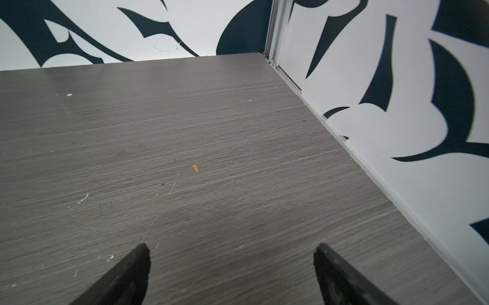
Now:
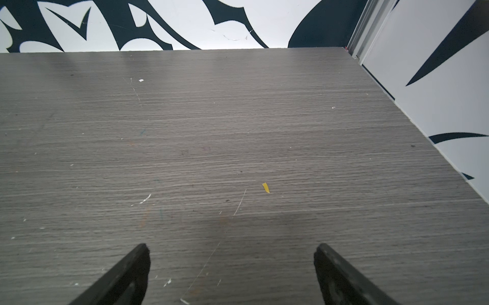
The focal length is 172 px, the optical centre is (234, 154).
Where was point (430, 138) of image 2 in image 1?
[324, 114]
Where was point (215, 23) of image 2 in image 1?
[144, 36]
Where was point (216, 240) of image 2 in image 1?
[153, 215]
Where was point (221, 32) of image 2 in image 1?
[152, 44]
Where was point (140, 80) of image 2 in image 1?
[69, 94]
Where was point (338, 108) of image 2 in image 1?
[255, 100]
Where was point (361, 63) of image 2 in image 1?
[277, 64]
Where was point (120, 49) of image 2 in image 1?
[41, 65]
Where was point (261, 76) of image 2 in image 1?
[192, 80]
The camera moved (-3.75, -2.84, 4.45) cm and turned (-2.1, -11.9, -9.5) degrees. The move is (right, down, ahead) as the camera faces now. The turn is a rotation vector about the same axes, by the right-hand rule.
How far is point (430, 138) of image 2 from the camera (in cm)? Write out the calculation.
In image 1: (324, 114)
Lens distortion: small
With the camera's turn undone = (324, 114) rotated by (2.1, 11.9, 9.5) degrees = (384, 122)
Shift in x = 384 - 430 = -46 px
Pixels from centre = 384 - 234 = 150 px
Depth = (focal length * move right - pixels from centre * move ahead) / shift = (172 * (-3.75) - 150 * 4.45) / (-46) = (-645 - 667.5) / (-46) = -1312.5 / (-46) = 28.5 cm
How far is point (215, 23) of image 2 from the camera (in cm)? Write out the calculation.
In image 1: (144, 36)
Lens distortion: small, but non-square pixels can throw off triangulation
Estimated depth: about 36.4 cm
